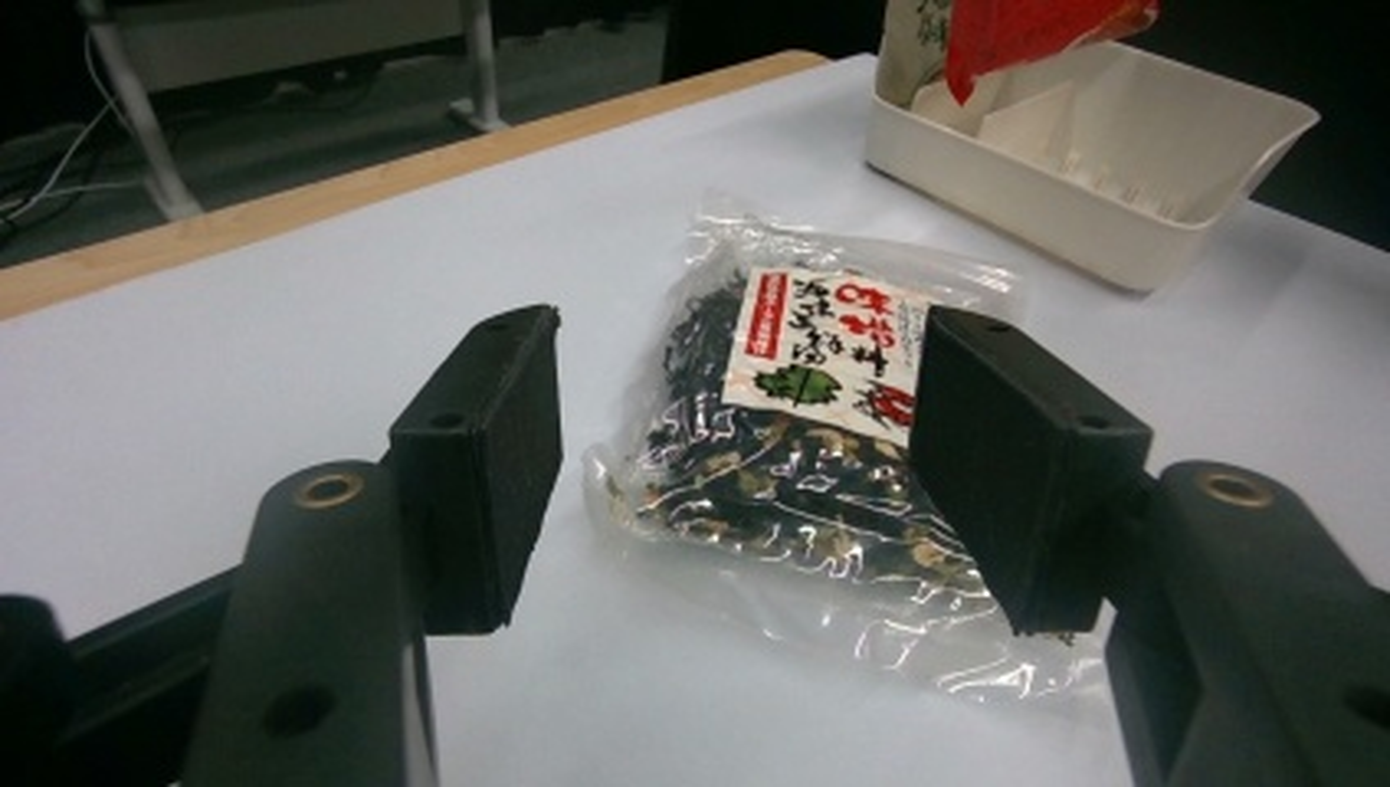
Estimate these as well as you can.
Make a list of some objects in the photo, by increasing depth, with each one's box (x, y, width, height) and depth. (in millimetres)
- clear plastic food package: [587, 200, 511, 498], 259 mm
- white plastic bin: [865, 43, 453, 249], 499 mm

